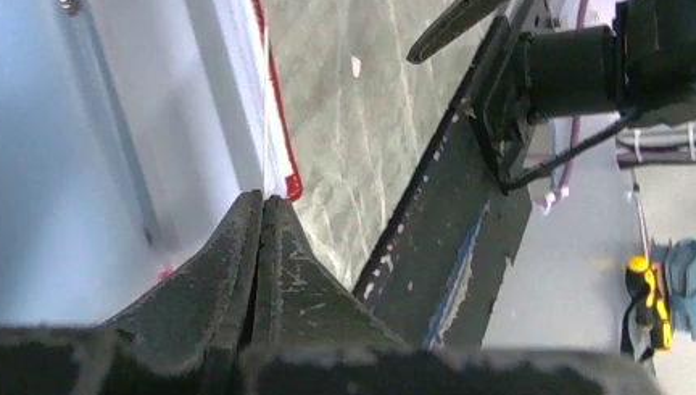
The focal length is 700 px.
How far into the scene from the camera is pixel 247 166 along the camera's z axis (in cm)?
23.4

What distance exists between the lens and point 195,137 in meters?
0.21

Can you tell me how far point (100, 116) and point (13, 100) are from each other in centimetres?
2.6

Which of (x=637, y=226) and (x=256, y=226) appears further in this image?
(x=637, y=226)

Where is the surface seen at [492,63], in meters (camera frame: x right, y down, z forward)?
(0.097, -0.092, 0.474)

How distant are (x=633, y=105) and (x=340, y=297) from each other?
1.362 feet

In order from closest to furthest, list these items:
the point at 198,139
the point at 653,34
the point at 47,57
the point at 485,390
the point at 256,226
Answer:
the point at 485,390
the point at 256,226
the point at 47,57
the point at 198,139
the point at 653,34

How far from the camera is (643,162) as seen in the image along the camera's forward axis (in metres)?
0.83

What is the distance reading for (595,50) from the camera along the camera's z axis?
467 millimetres

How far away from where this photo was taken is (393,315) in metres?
0.34

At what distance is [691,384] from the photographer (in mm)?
1077

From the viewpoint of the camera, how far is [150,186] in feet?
0.66

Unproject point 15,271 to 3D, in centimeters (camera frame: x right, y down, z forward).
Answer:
(-7.9, 1.8, 16.2)

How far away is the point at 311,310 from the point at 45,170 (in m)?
0.11

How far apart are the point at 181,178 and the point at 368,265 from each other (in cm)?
14.3

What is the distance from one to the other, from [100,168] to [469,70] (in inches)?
12.36

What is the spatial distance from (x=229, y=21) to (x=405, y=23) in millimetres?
164

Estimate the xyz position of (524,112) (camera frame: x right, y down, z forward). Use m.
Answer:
(0.121, -0.060, 0.489)

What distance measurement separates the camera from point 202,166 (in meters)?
0.22

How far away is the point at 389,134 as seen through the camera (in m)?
0.35

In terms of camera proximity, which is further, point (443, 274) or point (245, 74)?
point (443, 274)

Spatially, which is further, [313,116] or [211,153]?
[313,116]

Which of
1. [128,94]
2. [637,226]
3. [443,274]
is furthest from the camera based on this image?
[637,226]
